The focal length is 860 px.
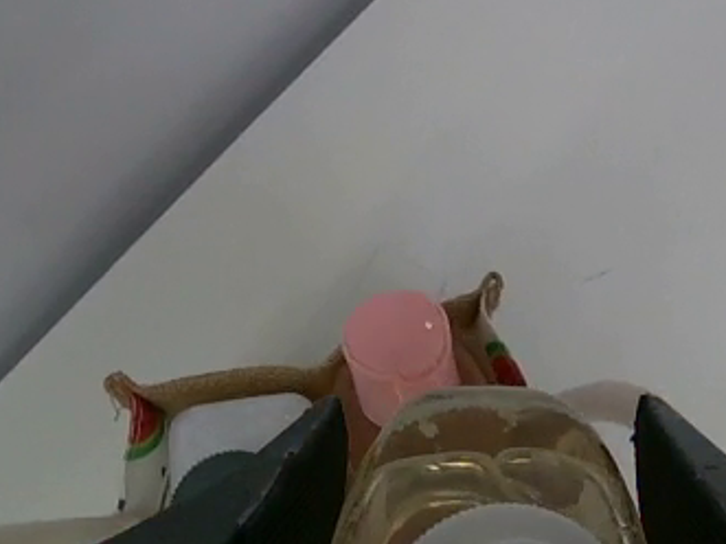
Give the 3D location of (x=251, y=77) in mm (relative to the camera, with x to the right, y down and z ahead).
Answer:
(-63, -113, 522)

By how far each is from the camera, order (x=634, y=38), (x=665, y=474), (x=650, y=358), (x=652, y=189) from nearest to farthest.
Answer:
(x=665, y=474) < (x=650, y=358) < (x=652, y=189) < (x=634, y=38)

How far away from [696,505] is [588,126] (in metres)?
0.414

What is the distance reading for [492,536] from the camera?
3.48 inches

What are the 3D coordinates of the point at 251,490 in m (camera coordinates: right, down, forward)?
(-0.013, 0.026, 0.104)

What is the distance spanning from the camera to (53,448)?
451 mm

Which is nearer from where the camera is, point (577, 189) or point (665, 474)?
point (665, 474)

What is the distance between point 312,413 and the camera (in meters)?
0.138

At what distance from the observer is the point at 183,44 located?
463 mm

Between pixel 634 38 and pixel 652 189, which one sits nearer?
pixel 652 189

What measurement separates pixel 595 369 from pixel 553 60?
190 mm

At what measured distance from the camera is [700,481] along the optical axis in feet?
0.315

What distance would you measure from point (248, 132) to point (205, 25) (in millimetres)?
66

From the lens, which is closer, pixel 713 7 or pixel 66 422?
pixel 66 422

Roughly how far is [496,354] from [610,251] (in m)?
0.189

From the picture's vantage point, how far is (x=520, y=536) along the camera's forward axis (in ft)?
0.288

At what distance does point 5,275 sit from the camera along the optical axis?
457 millimetres

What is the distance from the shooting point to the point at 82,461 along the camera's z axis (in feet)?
1.464

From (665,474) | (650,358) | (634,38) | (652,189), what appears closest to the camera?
(665,474)

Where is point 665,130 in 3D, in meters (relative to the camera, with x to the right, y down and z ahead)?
(0.173, -0.082, 0.476)

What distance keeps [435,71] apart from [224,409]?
293mm

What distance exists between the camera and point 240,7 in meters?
0.480

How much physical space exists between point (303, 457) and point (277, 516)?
0.015m
